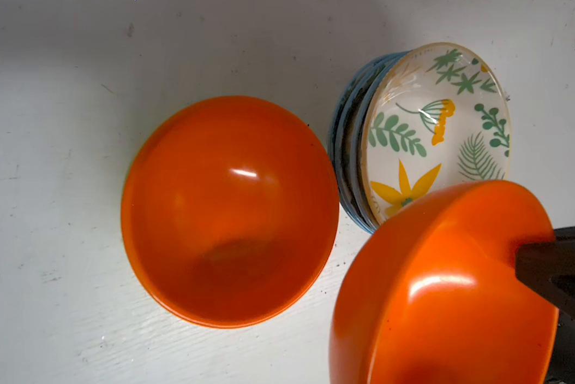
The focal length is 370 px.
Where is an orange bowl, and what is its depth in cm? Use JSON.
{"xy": [232, 196], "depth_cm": 23.1}
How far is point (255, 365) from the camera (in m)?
0.288
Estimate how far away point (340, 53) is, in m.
0.281
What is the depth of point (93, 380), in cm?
23.5
